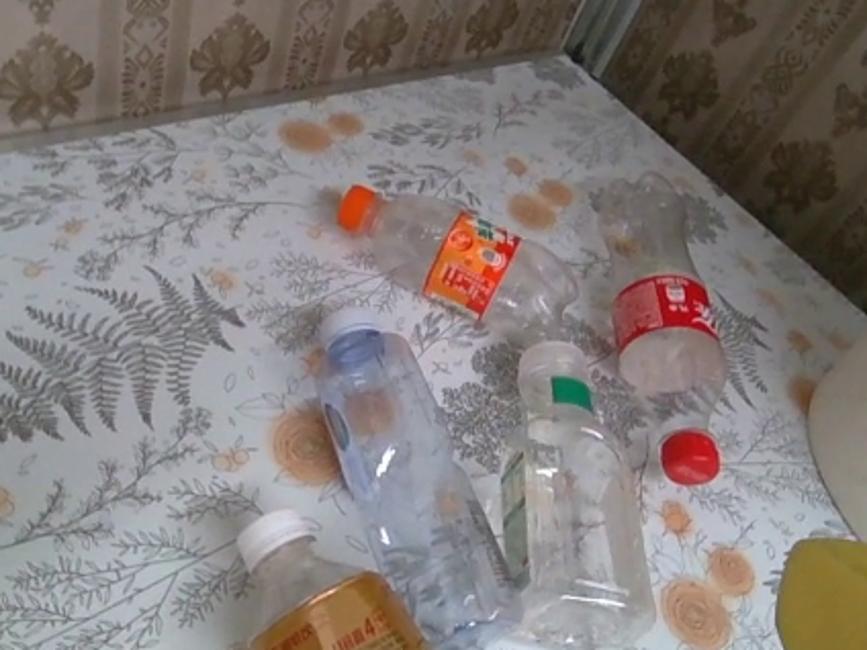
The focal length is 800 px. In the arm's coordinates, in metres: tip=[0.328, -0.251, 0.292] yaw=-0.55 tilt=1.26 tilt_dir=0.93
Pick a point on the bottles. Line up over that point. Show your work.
Bottles: at (399, 475)
Going straight down, the gripper lands: below the picture
Offset right in the picture ≈ 0.075 m
Offset up in the picture ≈ 0.167 m
Picture right, in the arm's axes = (cos(yaw), sin(yaw)) = (cos(-0.55), sin(-0.55)) = (0.853, -0.523)
Picture up, in the arm's axes = (-sin(yaw), cos(yaw)) = (0.523, 0.853)
Move = offset right * picture right + offset up * picture up = 0.075 * (0.853, -0.523) + 0.167 * (0.523, 0.853) = (0.151, 0.103) m
Target = tip + move = (0.328, -0.251) + (0.151, 0.103) = (0.479, -0.148) m
Length of the move = sqrt(0.151^2 + 0.103^2) = 0.183 m
Lined up already (within 0.02 m)? 0.183 >= 0.02, so no
